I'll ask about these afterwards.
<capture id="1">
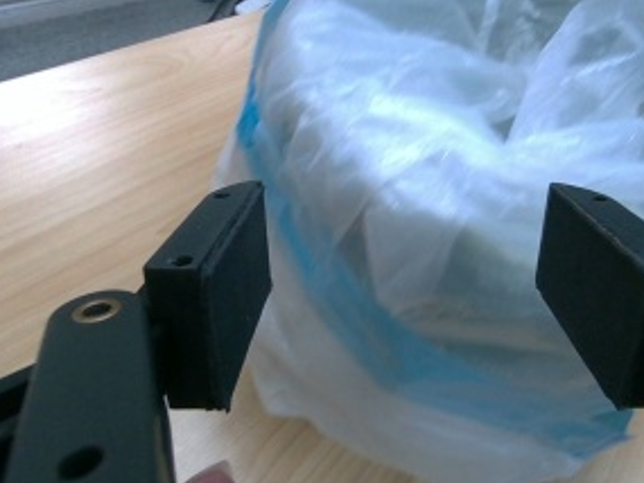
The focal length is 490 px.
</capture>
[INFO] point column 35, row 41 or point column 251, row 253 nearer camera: point column 251, row 253
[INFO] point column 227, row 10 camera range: 177.5 centimetres
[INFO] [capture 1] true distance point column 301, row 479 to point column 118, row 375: 23.6 centimetres
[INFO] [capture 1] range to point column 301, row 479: 27.1 centimetres
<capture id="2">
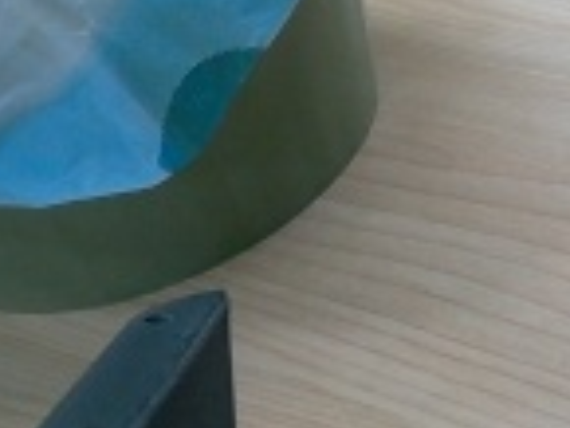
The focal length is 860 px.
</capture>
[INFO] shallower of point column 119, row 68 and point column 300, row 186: point column 119, row 68
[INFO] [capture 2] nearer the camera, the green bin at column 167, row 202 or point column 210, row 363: point column 210, row 363
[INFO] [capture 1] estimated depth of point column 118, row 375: 6.4 centimetres
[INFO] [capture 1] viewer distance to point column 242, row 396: 29.5 centimetres
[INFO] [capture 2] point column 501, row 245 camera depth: 21.5 centimetres
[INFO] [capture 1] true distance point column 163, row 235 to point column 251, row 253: 27.7 centimetres
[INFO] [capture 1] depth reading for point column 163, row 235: 36.0 centimetres
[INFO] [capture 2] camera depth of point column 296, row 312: 22.1 centimetres
